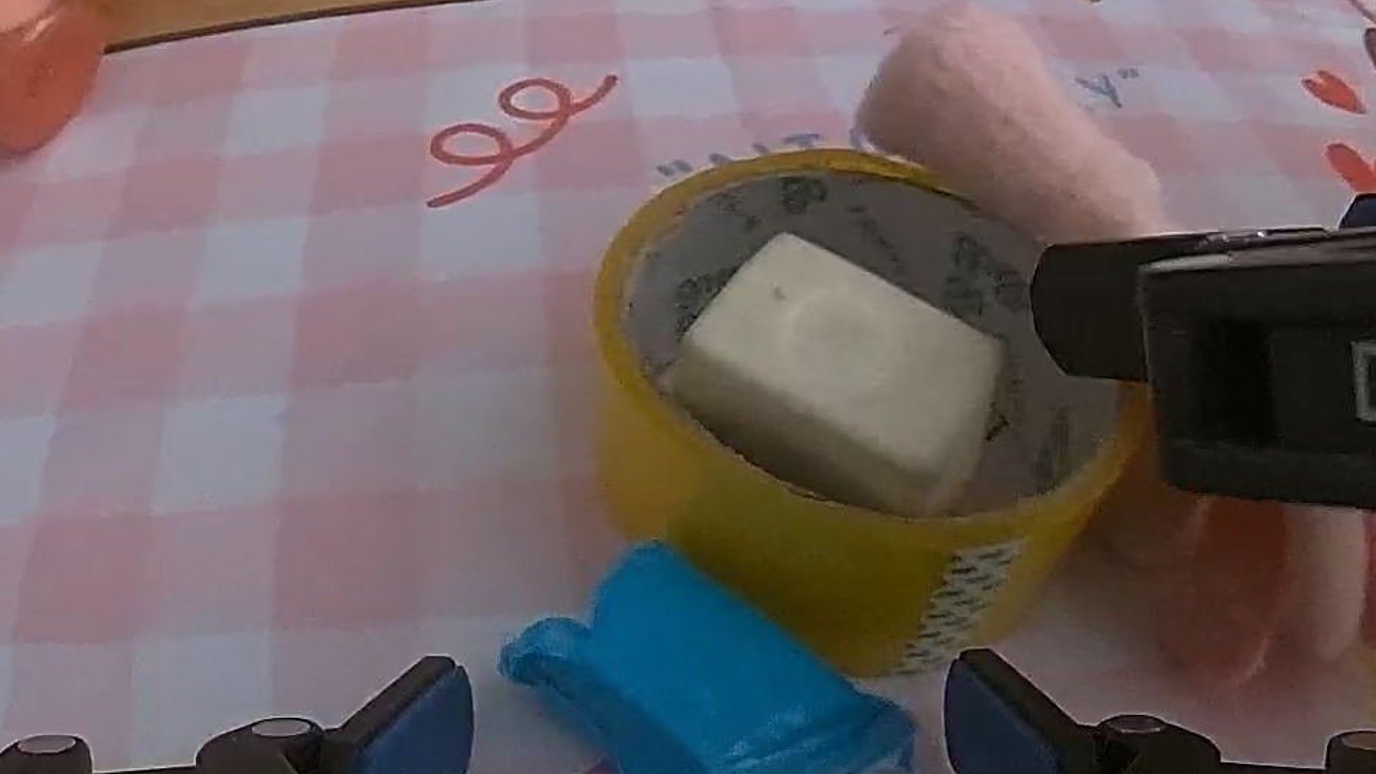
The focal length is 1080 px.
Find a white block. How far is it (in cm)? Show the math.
Pixel: (842, 372)
Edges: (702, 310), (983, 456)
Apparent size = √((983 − 702)² + (456 − 310)²) = 317 px
True size ≈ 4.4 cm
Depth = focal length × true size / apparent size = 1080 × 4.4 / 317 = 15.0 cm
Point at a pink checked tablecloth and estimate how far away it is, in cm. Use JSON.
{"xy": [136, 358], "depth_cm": 20.0}
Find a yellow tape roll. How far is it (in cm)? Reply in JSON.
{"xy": [856, 545], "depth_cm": 14.4}
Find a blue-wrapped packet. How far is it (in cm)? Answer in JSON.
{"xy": [698, 689], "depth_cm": 14.5}
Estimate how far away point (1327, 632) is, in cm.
15.6
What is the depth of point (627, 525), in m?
0.181
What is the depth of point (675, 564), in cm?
16.0
